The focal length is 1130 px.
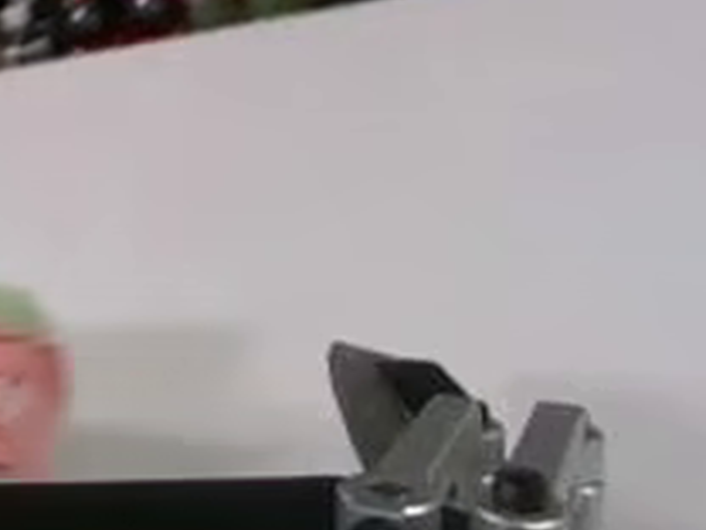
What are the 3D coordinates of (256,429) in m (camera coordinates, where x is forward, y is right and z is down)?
(0.298, -0.026, 0.042)

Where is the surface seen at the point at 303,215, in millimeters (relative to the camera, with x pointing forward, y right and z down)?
(377, -17, -16)

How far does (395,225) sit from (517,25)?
136 millimetres

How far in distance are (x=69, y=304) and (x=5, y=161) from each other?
11.6 centimetres

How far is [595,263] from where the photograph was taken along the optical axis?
335 millimetres

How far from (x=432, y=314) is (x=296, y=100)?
146mm

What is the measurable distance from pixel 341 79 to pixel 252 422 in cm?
19.1

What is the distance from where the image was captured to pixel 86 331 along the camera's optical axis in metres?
0.343

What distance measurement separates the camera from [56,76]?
50.4cm

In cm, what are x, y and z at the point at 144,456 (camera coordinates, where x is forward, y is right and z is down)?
(29.5, -5.5, 5.0)

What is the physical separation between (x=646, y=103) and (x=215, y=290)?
15.9 cm

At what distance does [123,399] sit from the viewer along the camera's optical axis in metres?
0.315

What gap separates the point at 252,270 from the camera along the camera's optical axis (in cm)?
35.7

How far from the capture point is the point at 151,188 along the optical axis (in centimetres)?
40.6

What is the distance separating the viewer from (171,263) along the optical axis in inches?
14.38

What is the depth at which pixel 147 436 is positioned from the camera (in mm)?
301

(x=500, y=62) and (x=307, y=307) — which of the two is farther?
(x=500, y=62)

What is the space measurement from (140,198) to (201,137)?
0.043 m

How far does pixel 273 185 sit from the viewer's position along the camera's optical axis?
0.396 metres
